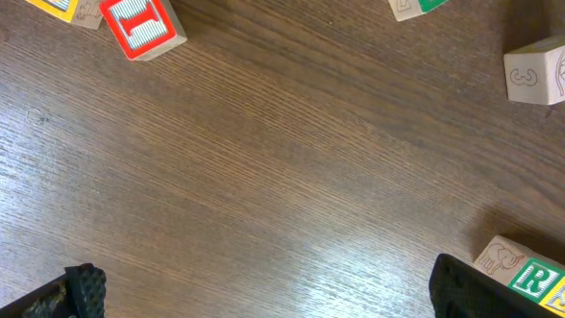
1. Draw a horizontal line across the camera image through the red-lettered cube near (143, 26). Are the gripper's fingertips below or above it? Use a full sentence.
In the camera image, the gripper's fingertips are below the red-lettered cube near (143, 26).
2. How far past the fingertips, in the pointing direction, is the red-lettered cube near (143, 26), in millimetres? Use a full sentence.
The red-lettered cube near (143, 26) lies ahead of the gripper tips, along the gripper axis, by 103 millimetres.
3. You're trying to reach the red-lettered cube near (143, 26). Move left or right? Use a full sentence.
From the hand's current position, the red-lettered cube near (143, 26) is to the left.
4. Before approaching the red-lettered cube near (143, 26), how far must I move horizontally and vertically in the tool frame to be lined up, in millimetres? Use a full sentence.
The in-plane displacement from the gripper axis to the red-lettered cube near (143, 26) amounts to 58 millimetres to the left and 68 millimetres up.
